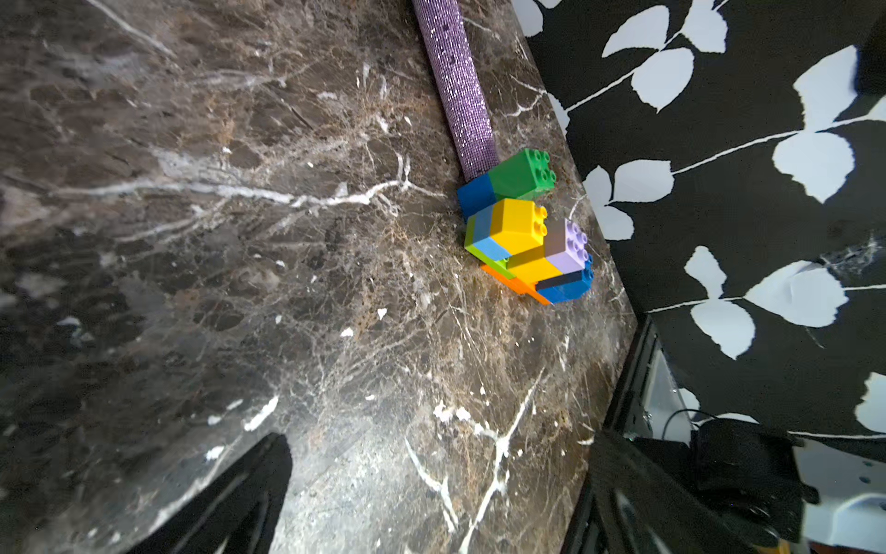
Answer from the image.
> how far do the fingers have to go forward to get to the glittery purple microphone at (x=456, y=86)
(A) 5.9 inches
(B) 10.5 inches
(B)
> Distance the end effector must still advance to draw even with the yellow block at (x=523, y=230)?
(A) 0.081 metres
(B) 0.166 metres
(B)
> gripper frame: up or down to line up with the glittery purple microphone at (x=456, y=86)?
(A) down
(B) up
(B)
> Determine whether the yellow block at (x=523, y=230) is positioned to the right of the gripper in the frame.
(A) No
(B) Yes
(B)
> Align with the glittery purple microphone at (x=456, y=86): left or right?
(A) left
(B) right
(B)
